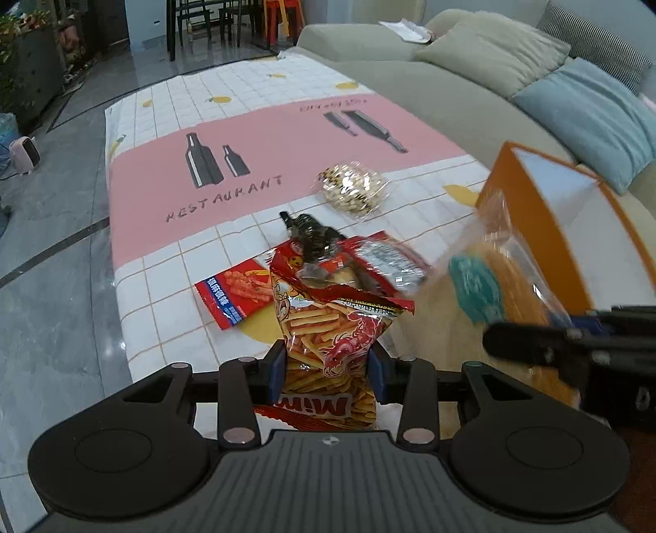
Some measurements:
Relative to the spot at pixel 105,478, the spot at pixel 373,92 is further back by 22.8 inches.
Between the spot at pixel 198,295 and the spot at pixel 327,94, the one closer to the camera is the spot at pixel 198,295.
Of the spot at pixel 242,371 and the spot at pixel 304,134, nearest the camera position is the spot at pixel 242,371.
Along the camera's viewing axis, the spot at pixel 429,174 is 17.0 inches out.
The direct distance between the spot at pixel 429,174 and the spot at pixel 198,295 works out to 14.3 inches.
